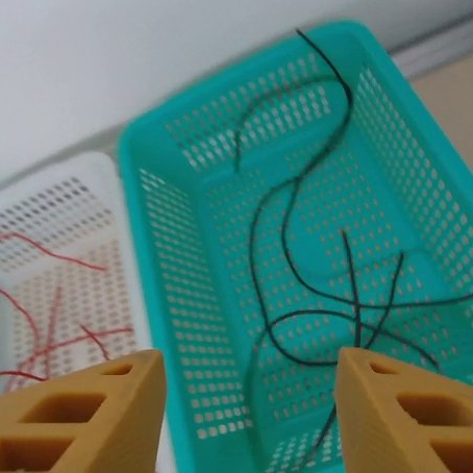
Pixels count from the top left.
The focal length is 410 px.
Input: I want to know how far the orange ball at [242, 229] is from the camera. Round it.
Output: I can't spot any orange ball.
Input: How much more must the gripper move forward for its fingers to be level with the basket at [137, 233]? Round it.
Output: Approx. 0.24 m.
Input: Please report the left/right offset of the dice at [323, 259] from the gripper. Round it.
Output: This photo doesn't show any dice.
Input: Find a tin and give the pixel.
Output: I can't see the tin here.
